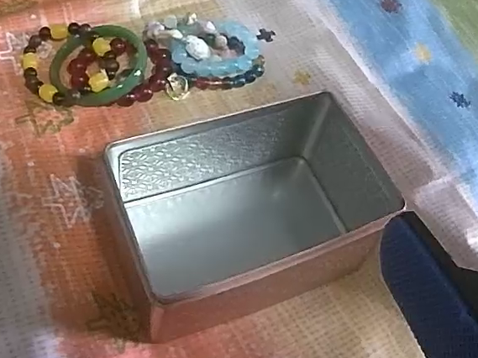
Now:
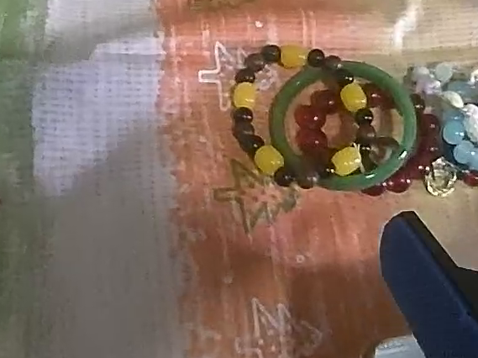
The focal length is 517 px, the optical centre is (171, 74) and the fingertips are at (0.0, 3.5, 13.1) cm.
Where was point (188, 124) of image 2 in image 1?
out of view
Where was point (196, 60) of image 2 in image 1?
out of view
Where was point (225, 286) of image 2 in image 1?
[29, 167]
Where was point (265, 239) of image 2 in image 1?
[54, 140]
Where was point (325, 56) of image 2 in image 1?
[79, 25]
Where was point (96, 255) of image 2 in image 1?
out of view
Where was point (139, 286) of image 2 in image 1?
out of view
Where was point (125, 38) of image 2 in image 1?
out of view
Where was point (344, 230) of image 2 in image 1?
[110, 129]
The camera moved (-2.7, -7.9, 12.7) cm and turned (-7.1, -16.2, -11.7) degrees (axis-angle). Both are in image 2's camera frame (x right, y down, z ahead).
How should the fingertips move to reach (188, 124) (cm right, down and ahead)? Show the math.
Match in image 1: out of view, so can't triangulate
Depth ~ 25.4 cm
Right of the camera = (x - centre x) * depth / focal length = (188 - 171) * 25.4 / 517 = 0.8 cm
Down from the camera = (y - centre y) * depth / focal length = (124 - 74) * 25.4 / 517 = 2.5 cm
Offset = (right, down, depth) - fingertips = (0.8, 2.5, 25.4) - (0.0, 3.5, 13.1) = (0.8, -1.0, 12.3) cm
Between the fingers? no
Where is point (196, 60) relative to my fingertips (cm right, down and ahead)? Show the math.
Match in image 1: out of view, so can't triangulate
Depth ~ 27.1 cm
Right of the camera = (x - centre x) * depth / focal length = (196 - 171) * 27.1 / 517 = 1.3 cm
Down from the camera = (y - centre y) * depth / focal length = (60 - 74) * 27.1 / 517 = -0.7 cm
Offset = (right, down, depth) - fingertips = (1.3, -0.7, 27.1) - (0.0, 3.5, 13.1) = (1.3, -4.2, 14.0) cm
Between the fingers? no
